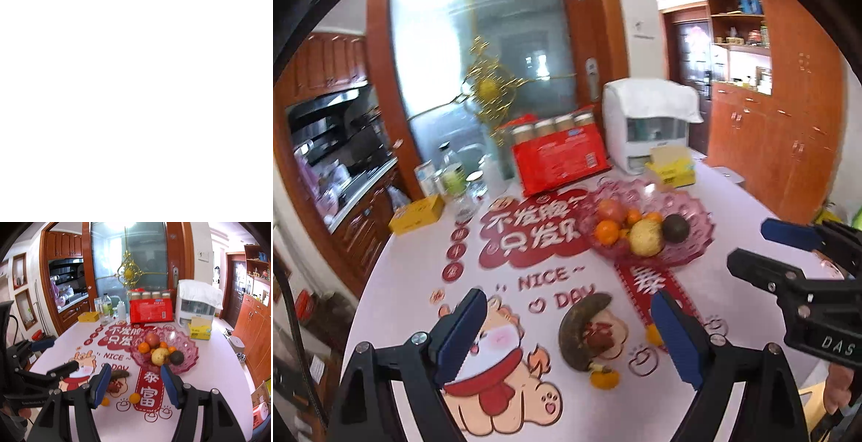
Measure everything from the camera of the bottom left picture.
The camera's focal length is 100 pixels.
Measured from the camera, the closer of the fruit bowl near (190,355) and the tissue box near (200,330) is the fruit bowl.
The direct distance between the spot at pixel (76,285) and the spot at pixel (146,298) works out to 89.1 in.
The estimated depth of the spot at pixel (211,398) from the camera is 2.1 in.
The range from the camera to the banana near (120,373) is 13.7 in.
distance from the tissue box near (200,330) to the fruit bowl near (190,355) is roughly 8.6 in
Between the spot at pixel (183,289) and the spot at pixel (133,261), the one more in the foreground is the spot at pixel (183,289).
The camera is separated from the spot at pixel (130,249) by 22.1 in.
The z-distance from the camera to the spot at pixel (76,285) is 77.1 in.
